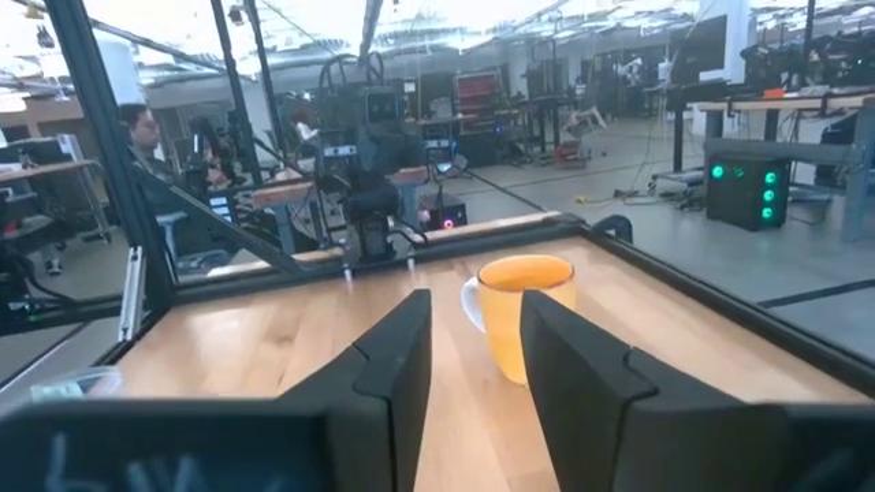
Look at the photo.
To be in line with the cup at pixel 512,275, the fingertips should slide 6 cm right.
The approach-axis offset between the TCP and the cup at pixel 512,275 is 30 cm.
